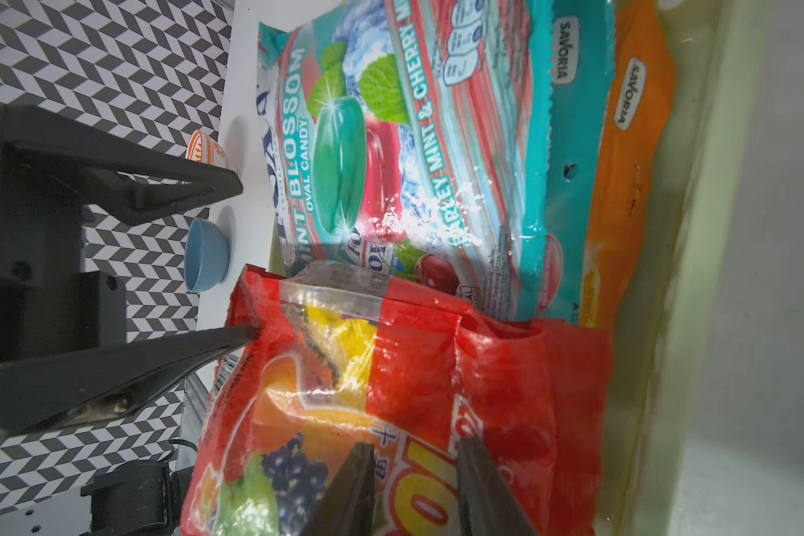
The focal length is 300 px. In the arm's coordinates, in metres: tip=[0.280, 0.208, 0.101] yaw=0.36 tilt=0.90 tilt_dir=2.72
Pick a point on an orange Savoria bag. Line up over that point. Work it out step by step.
Orange Savoria bag: at (633, 194)
Where the gripper would land: (409, 451)
Offset right in the image ≈ 0.058 m
Offset up in the image ≈ 0.082 m
Image right, in the arm's axes = (cos(yaw), sin(yaw)) = (cos(0.36), sin(0.36)) = (0.936, 0.352)
Image up, in the arm's axes = (-sin(yaw), cos(yaw)) = (-0.352, 0.936)
Move = offset right * image right + offset up * image up = 0.058 * (0.936, 0.352) + 0.082 * (-0.352, 0.936) = (0.025, 0.097) m
Goal = tip + move = (0.280, 0.208) + (0.025, 0.097) = (0.305, 0.305) m
Distance to move = sqrt(0.025^2 + 0.097^2) = 0.100 m
Lined up before moving (within 0.02 m)? 0.100 >= 0.02, so no
